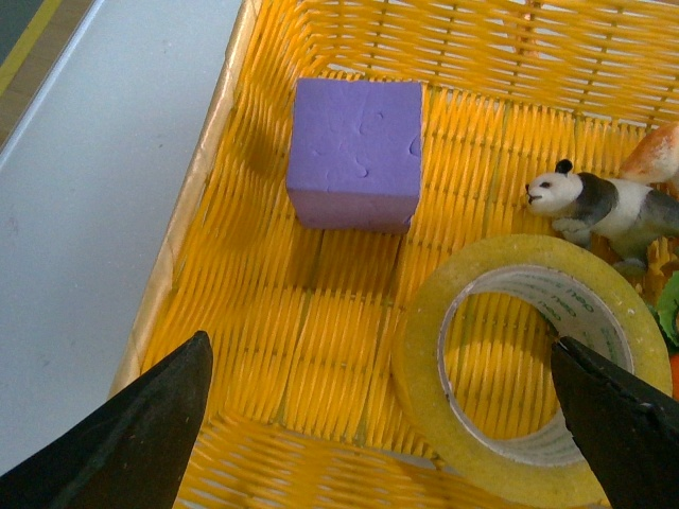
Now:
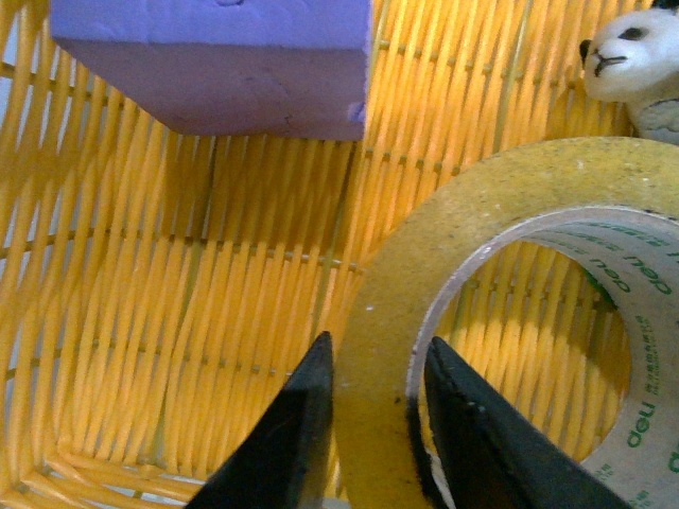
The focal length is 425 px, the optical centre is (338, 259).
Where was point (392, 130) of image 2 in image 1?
[422, 229]
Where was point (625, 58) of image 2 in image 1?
[541, 197]
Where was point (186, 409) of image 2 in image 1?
[299, 390]
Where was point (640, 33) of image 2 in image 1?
[548, 185]
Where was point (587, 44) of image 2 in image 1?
[527, 186]
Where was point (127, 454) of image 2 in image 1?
[263, 416]
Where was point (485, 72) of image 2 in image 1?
[474, 198]
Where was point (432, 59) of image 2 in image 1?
[445, 190]
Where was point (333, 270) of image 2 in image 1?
[389, 308]
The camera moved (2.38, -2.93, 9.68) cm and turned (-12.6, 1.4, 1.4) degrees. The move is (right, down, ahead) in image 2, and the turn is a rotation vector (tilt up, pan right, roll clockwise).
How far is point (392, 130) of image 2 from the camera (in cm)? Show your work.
Same point in image 1: (422, 229)
Lens distortion: small
Corrected for the turn = (422, 229) rotated by (12.6, -1.4, -1.4) degrees = (413, 130)
Disparity in x = 413 − 392 = 21 px
Pixels from centre = 413 − 338 = 75 px
Depth = (focal length × move right − pixels from centre × move ahead) ÷ disparity = (425 × 2.38 − 75 × 9.68) ÷ 21 = (1011.5 − 726) ÷ 21 = 285.5 ÷ 21 = 13.6 cm
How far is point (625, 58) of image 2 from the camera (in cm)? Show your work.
Same point in image 1: (541, 197)
Lens distortion: small
Corrected for the turn = (541, 197) rotated by (12.6, -1.4, -1.4) degrees = (537, 93)
Disparity in x = 537 − 625 = -88 px
Pixels from centre = 537 − 338 = 199 px
Depth = (focal length × move right − pixels from centre × move ahead) ÷ disparity = (425 × 2.38 − 199 × 9.68) ÷ (-88) = (1011.5 − 1926.32) ÷ (-88) = -914.82 ÷ (-88) = 10.4 cm
